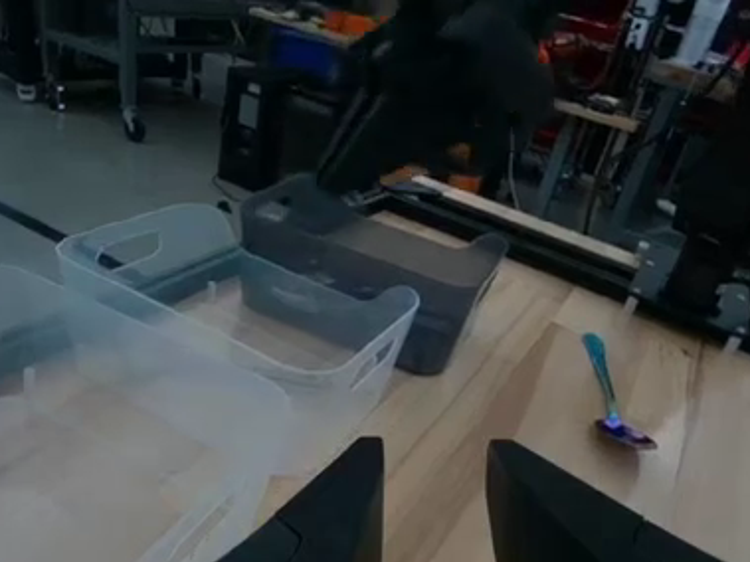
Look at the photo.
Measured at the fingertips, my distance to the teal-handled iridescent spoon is 38.8 centimetres.
